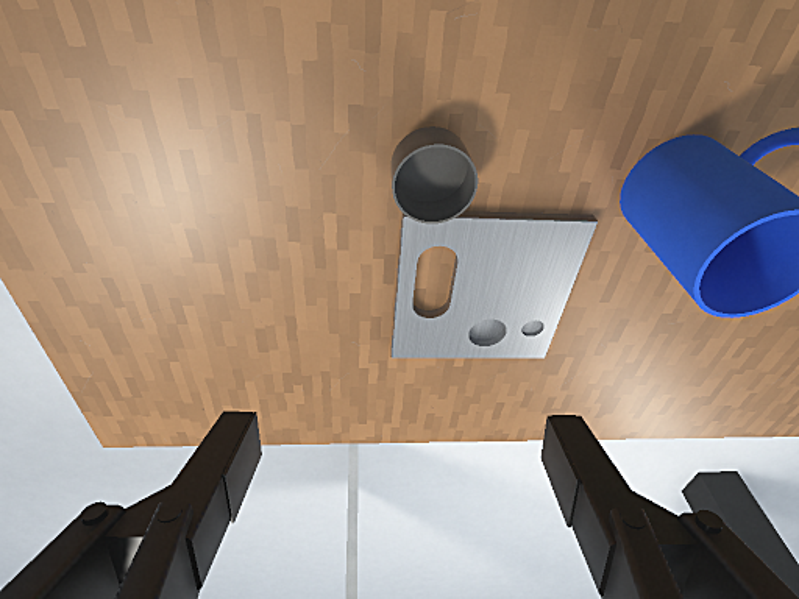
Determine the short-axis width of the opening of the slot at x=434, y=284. Roughly 3 cm.
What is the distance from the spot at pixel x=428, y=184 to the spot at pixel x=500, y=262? Roughly 9 cm.
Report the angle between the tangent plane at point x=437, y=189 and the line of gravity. Roughly 89 deg.
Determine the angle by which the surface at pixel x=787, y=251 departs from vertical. Roughly 0 deg.
